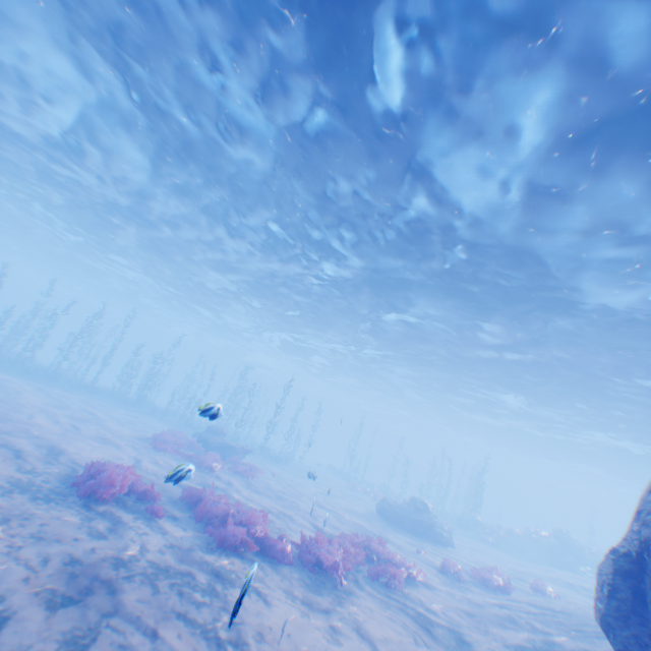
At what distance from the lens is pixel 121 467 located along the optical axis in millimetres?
9875

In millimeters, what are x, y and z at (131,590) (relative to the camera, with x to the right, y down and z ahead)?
(-3374, 4614, 5668)

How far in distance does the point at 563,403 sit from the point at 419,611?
24.1 meters

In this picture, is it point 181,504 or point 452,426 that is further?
point 452,426

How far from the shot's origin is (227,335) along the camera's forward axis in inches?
1994

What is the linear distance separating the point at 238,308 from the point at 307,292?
43.5ft

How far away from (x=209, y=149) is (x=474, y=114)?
10.4 m

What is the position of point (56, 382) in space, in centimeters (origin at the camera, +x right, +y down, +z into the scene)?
(-2247, 480, 2719)

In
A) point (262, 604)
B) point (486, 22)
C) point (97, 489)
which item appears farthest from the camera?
point (97, 489)

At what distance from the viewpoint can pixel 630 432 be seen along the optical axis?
1076 inches

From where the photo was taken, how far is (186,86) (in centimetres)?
1137

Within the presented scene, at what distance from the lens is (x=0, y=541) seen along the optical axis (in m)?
5.62

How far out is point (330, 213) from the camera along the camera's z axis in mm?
14891

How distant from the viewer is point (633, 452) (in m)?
32.0

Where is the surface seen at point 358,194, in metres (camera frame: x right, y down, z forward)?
(1.34, -5.30, 13.20)

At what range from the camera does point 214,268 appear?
26359mm

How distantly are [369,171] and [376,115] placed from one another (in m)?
2.16

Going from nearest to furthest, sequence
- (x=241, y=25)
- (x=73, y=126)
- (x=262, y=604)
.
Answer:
(x=262, y=604)
(x=241, y=25)
(x=73, y=126)

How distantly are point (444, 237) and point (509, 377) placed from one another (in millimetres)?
17082

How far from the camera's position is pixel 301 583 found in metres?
8.27

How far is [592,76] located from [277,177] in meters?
10.5

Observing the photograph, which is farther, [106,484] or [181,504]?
[181,504]

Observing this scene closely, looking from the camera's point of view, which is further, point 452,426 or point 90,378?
point 452,426
